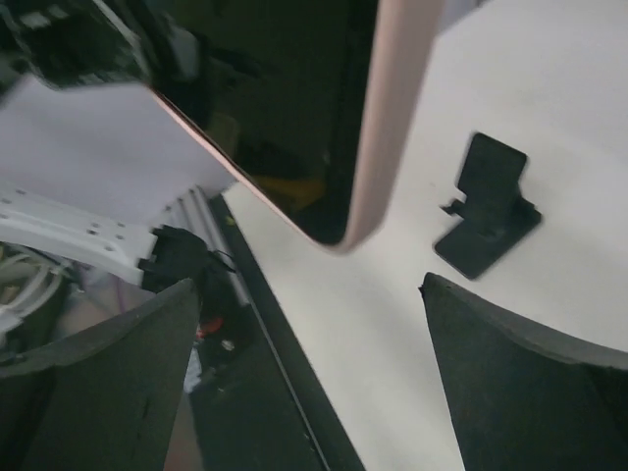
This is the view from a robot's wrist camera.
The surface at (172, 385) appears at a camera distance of 12.1 cm.
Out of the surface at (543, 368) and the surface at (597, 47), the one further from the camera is the surface at (597, 47).
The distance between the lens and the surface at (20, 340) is 69.3 cm.
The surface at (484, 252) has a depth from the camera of 44.2 cm.
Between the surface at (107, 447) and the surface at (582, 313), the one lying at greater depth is the surface at (582, 313).
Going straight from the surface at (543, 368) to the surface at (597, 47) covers 68.6 cm.
